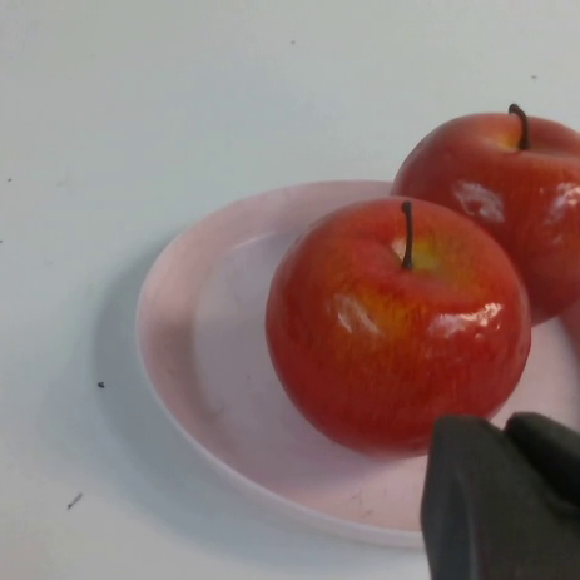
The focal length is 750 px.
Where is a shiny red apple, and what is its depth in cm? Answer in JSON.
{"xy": [398, 320], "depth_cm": 19.9}
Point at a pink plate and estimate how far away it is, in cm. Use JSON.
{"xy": [209, 372], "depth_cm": 28.0}
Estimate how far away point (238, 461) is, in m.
0.250
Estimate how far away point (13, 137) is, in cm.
41.7
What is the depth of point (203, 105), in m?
0.440
